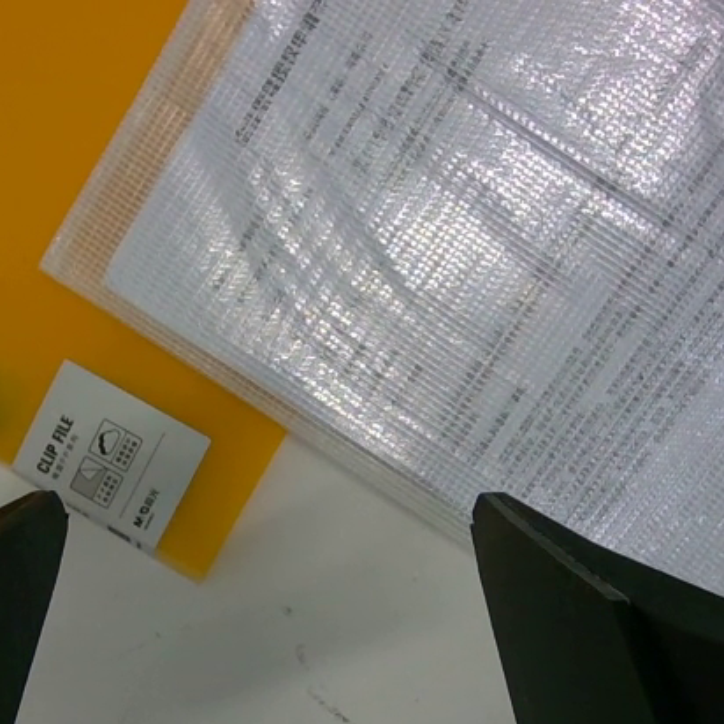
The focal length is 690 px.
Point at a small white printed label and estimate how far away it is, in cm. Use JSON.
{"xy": [115, 456], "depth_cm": 28.7}
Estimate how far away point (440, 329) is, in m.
0.269
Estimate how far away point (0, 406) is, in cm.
29.6
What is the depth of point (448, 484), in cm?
27.8
